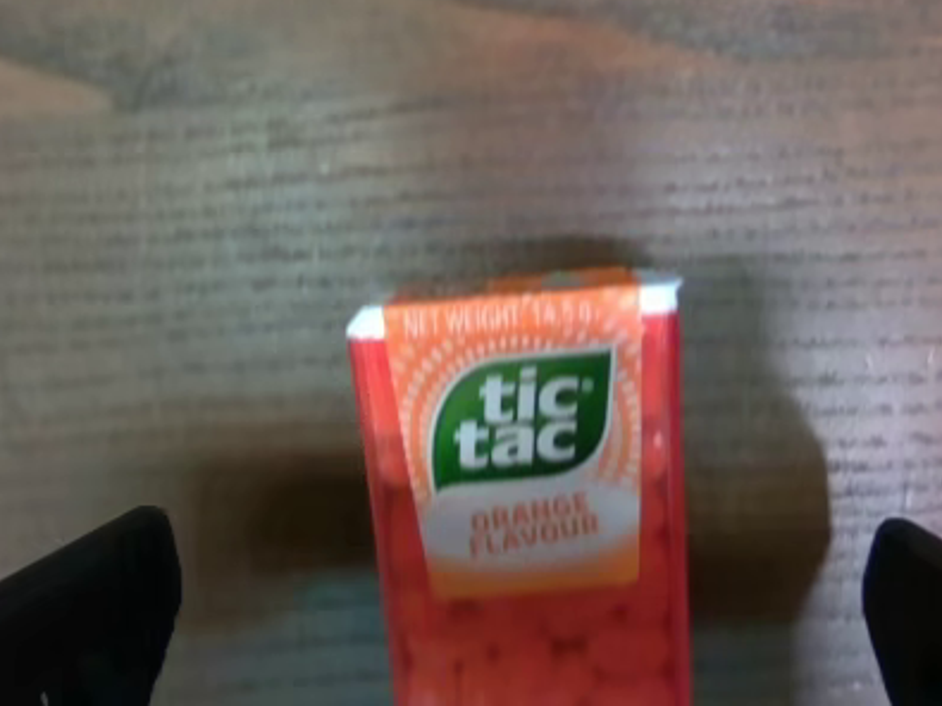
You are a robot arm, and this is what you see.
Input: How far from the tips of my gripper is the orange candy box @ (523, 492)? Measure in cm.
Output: 1.3 cm
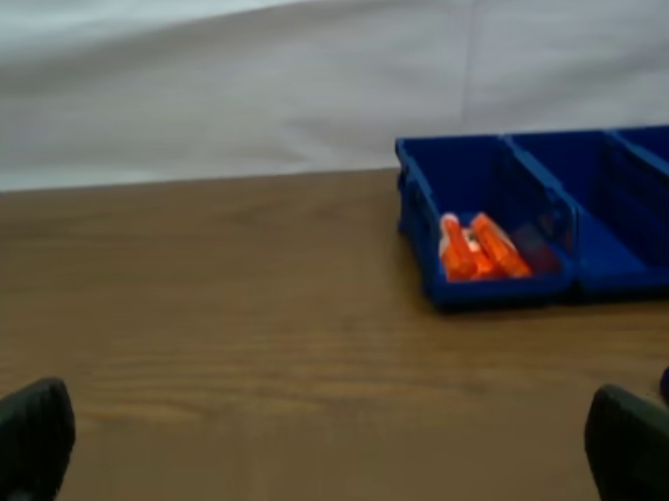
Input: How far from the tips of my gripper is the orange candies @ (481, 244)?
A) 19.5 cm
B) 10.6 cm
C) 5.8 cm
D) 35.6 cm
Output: D
